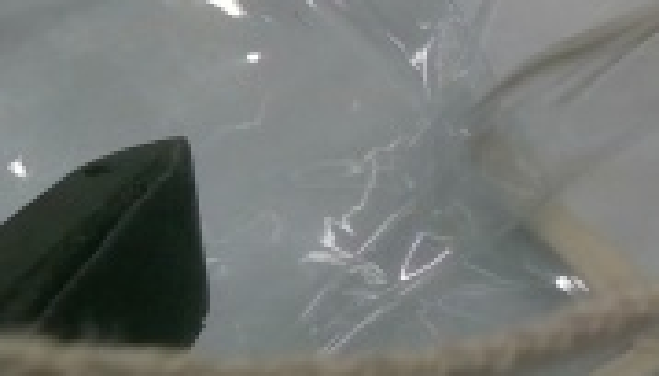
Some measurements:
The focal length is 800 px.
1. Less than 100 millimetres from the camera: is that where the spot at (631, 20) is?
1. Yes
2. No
2.
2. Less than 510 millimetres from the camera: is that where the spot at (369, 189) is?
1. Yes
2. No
1.
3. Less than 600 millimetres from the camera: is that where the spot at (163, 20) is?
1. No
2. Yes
2.
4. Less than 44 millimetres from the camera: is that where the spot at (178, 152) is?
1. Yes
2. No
2.
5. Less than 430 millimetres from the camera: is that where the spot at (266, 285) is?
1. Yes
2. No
1.
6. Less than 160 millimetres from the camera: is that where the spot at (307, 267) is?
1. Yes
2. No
2.
